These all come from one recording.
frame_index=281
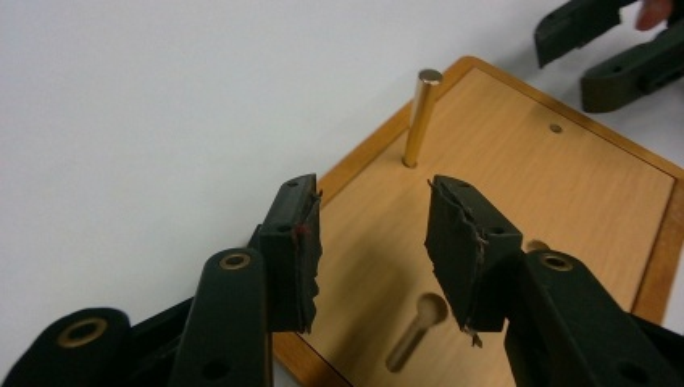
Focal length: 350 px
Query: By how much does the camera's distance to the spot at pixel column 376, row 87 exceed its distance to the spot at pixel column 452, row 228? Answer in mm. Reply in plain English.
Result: Roughly 114mm.
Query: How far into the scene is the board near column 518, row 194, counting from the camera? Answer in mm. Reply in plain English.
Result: The camera is 138mm from the board near column 518, row 194.
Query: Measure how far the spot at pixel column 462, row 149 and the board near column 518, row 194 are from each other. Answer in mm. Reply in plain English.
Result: About 29mm.
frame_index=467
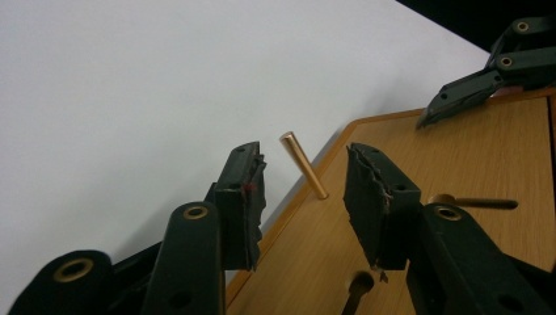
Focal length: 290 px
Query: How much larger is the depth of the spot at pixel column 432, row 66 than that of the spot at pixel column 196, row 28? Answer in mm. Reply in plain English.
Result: 76mm behind.
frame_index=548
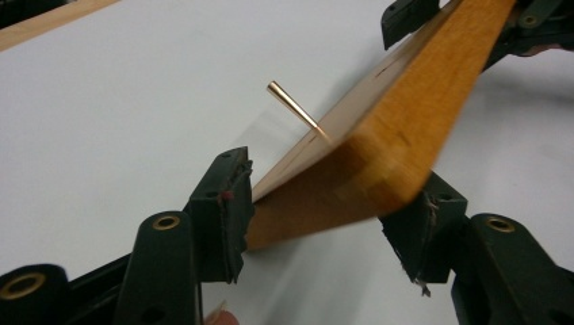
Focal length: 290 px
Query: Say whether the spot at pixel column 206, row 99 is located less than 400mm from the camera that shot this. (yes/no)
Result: Yes
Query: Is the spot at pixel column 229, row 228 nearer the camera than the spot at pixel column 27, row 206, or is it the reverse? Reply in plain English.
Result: Closer: the spot at pixel column 229, row 228
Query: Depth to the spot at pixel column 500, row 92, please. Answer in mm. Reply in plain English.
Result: The depth is 263mm.
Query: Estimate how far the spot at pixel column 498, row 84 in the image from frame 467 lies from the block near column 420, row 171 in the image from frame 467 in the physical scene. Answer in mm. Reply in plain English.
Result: Roughly 60mm.
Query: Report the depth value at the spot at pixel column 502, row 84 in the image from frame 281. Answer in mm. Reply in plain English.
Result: Roughly 174mm.
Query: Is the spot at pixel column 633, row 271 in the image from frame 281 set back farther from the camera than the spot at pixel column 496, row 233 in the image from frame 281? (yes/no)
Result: Yes
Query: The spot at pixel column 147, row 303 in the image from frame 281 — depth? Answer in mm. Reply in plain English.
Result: About 123mm from the camera.
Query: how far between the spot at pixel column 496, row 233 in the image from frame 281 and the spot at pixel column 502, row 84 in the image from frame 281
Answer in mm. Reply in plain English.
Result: They're about 131mm apart.
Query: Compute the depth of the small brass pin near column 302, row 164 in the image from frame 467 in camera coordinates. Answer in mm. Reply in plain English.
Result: That's 147mm.
